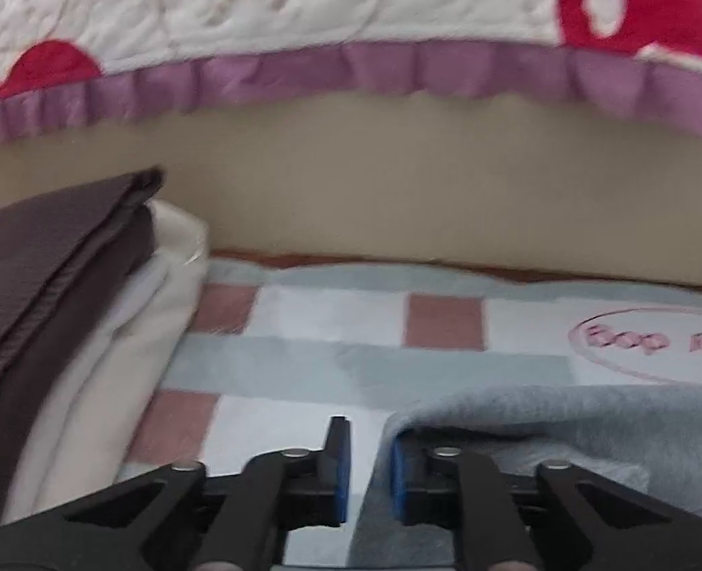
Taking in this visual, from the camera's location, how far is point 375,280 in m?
0.473

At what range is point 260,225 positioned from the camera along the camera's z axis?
47.8 cm

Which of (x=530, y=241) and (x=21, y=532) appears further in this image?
(x=530, y=241)

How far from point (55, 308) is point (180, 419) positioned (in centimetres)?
13.3

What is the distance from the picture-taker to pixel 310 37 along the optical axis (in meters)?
0.356

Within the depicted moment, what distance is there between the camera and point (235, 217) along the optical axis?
18.74 inches

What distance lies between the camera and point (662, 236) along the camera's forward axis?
0.417m

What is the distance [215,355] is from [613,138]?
0.372m

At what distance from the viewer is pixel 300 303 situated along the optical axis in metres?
0.443

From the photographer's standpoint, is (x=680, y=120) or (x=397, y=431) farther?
(x=680, y=120)

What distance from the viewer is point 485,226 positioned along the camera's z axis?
45.2 centimetres

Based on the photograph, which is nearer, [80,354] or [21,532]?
[21,532]

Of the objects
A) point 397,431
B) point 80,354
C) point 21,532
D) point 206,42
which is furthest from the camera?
point 206,42

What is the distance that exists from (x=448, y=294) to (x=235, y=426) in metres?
0.231

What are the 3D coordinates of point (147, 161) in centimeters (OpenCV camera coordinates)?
(-19.3, -12.0, 44.5)

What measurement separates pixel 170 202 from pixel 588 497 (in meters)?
0.463

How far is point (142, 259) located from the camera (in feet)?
1.186

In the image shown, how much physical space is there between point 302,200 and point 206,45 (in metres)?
0.166

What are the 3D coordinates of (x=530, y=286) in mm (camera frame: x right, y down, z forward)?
(173, -1, 468)

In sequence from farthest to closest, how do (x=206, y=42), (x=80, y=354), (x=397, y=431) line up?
(x=206, y=42)
(x=80, y=354)
(x=397, y=431)

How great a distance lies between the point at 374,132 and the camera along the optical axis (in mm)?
410

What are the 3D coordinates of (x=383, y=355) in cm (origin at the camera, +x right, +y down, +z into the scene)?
(2.6, 5.5, 39.7)

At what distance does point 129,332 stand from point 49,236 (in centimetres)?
9.5
